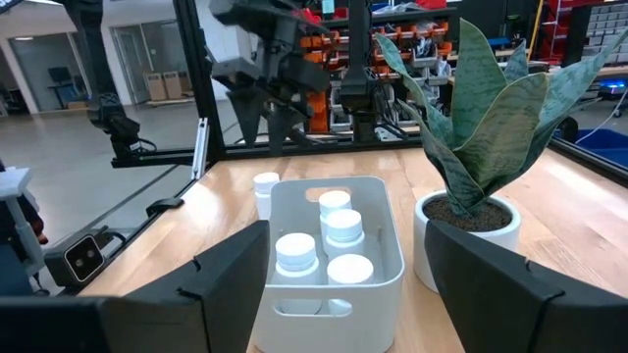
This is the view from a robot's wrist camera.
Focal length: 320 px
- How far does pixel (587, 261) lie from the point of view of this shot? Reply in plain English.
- About 13.0 inches from the camera.
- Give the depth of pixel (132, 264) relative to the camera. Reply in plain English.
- Around 15.9 inches.
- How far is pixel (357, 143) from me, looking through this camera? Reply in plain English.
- About 28.7 inches from the camera.
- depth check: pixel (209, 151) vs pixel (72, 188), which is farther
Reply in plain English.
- It would be pixel (72, 188).
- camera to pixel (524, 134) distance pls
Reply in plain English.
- 8.5 inches or so.
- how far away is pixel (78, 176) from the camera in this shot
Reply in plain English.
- Roughly 126.6 inches from the viewpoint.
